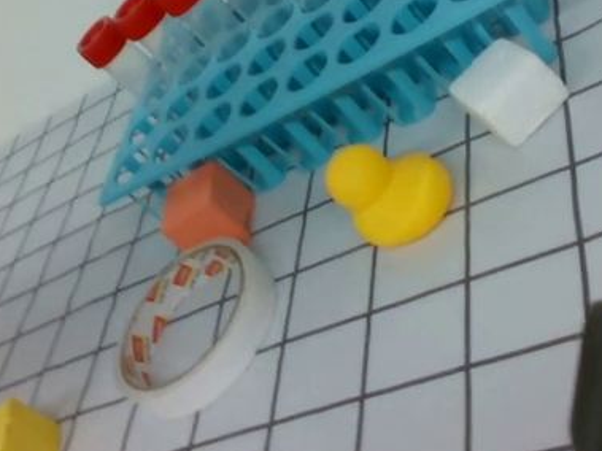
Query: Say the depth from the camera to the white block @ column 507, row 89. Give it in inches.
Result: roughly 16.0 inches
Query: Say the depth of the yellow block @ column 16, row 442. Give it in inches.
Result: roughly 18.7 inches
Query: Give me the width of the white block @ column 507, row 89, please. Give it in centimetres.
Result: roughly 3.9 centimetres
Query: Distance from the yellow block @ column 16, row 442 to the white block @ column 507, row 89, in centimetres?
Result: roughly 29.1 centimetres
